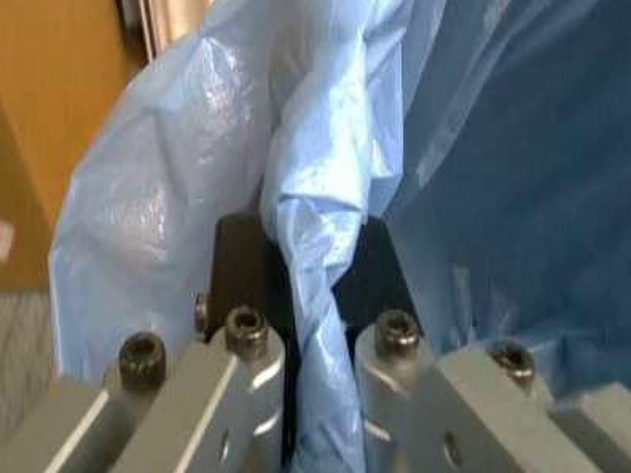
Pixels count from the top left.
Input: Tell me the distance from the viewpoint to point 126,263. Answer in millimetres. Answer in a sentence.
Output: From the lens, point 126,263 is about 143mm away.
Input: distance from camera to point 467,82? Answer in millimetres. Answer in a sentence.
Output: Point 467,82 lies at roughly 196mm from the camera.
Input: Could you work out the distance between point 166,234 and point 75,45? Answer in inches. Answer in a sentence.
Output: The vector from point 166,234 to point 75,45 has a length of 20.8in.
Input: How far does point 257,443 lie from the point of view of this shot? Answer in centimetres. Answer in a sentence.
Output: Point 257,443 sits 9.5cm from the camera.
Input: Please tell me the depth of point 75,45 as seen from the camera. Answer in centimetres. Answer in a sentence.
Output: Point 75,45 lies at roughly 58.0cm from the camera.
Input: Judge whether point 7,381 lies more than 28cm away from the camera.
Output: Yes
